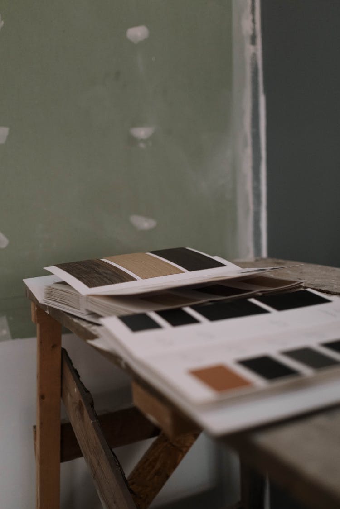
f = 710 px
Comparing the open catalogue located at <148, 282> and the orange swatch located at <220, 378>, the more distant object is the open catalogue.
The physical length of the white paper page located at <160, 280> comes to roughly 25.6 centimetres.
